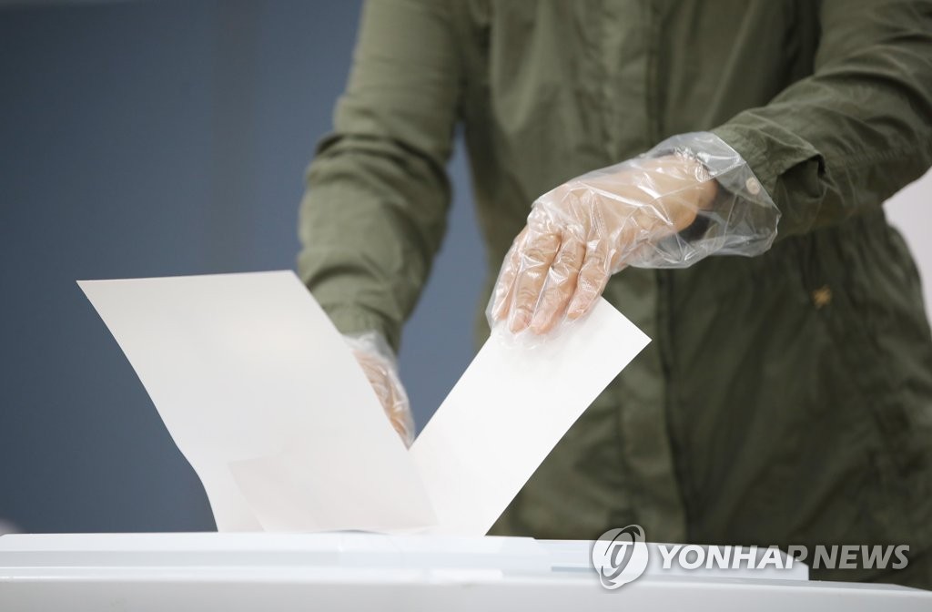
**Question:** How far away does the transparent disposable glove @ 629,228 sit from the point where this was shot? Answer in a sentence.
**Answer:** That's 100.4 centimeters.

